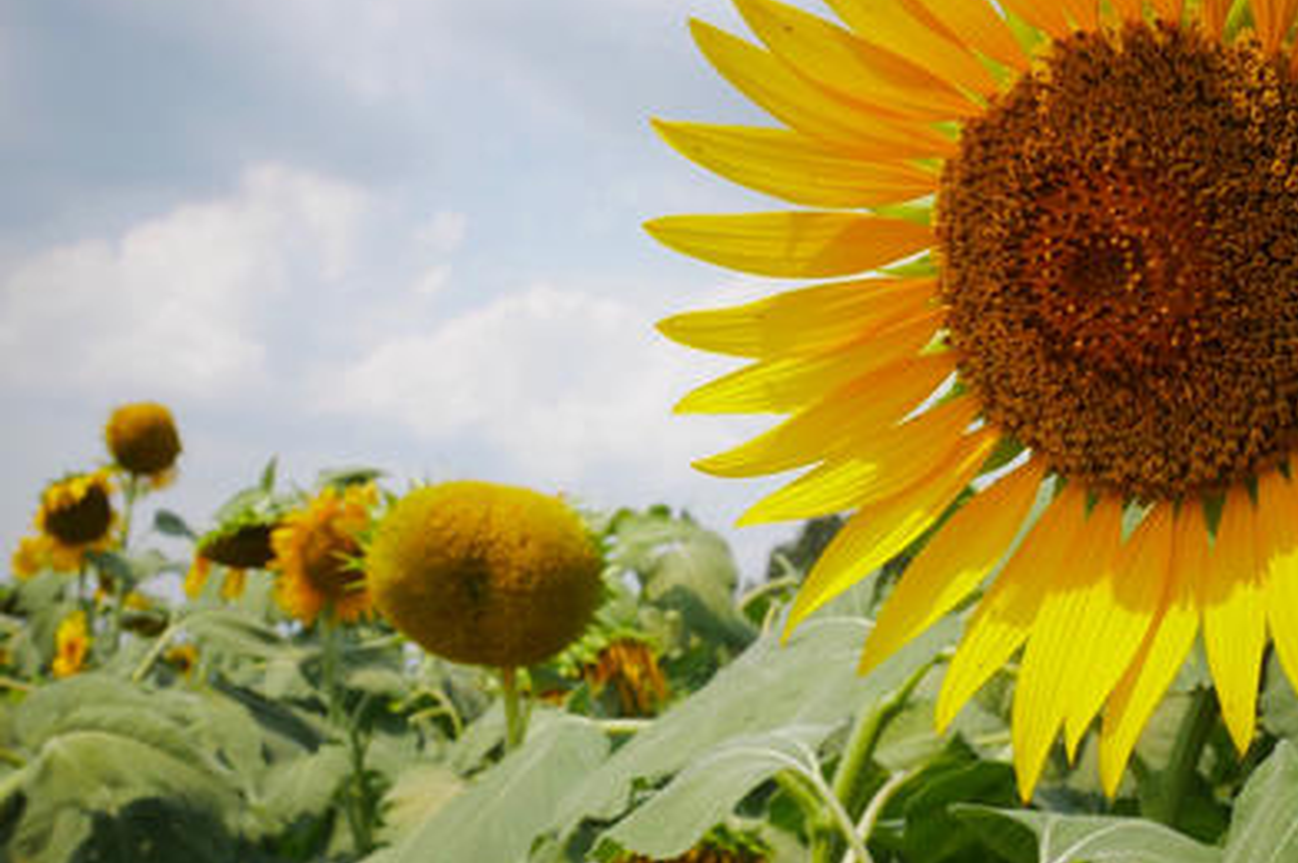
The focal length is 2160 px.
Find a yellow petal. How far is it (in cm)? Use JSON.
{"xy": [1060, 635], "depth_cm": 63.8}
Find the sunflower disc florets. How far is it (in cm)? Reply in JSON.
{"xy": [486, 572], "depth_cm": 103.3}
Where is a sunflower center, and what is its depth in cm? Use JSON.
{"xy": [1156, 260], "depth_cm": 60.0}
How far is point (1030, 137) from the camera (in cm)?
62.3
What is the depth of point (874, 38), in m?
0.628
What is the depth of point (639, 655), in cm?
122.4
